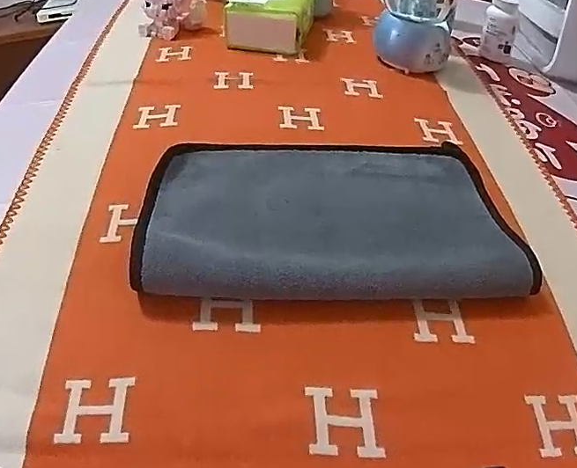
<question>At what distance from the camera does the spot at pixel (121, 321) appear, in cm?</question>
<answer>It's about 35 cm away.</answer>
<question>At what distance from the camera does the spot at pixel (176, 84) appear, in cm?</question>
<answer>It's about 61 cm away.</answer>
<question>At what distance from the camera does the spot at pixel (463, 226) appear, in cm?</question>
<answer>It's about 43 cm away.</answer>
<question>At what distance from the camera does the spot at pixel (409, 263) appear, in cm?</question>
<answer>It's about 38 cm away.</answer>
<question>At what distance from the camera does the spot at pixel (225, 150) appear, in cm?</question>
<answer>It's about 49 cm away.</answer>
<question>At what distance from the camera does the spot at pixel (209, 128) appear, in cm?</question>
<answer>It's about 54 cm away.</answer>
